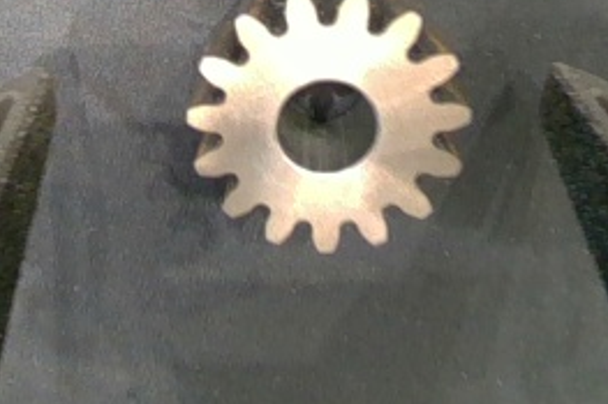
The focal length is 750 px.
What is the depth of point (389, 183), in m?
0.12
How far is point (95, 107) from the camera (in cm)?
14.2
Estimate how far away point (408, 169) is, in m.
0.11
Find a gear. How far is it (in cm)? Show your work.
Position in the image: (324, 65)
Edge pixels: (188, 121), (468, 121)
Apparent size = 468 − 188 = 280 px
Physical size ≈ 4.2 cm
Distance = focal length × physical size / apparent size = 750 × 4.2 / 280 = 11.2 cm
